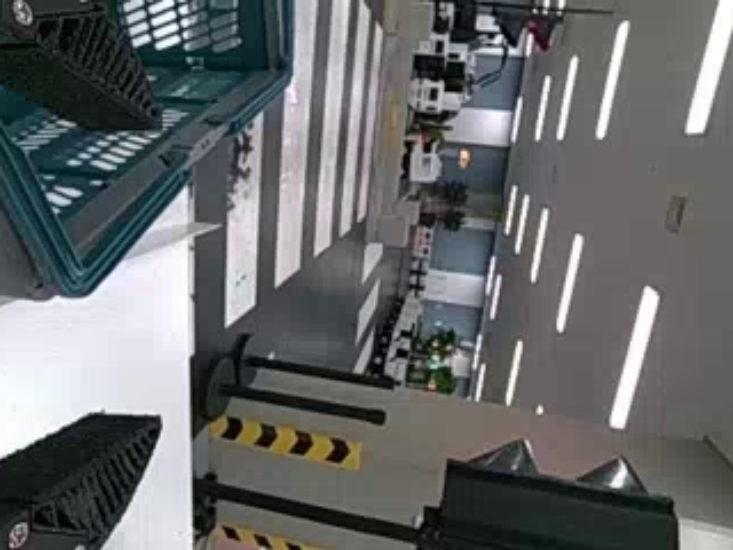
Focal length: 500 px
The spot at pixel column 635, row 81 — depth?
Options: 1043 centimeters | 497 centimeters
497 centimeters

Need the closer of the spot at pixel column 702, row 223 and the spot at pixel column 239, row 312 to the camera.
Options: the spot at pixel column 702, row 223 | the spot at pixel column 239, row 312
the spot at pixel column 239, row 312

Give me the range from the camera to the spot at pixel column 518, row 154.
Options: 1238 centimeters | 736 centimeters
1238 centimeters

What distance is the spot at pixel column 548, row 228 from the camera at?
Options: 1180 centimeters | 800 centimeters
800 centimeters

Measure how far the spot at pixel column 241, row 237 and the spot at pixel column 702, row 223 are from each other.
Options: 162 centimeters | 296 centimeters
296 centimeters

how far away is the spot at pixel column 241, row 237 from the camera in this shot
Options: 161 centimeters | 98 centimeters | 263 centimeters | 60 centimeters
263 centimeters

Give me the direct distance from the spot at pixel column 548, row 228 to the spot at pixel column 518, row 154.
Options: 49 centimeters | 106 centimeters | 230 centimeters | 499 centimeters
499 centimeters

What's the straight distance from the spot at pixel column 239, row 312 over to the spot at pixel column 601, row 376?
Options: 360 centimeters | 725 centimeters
360 centimeters

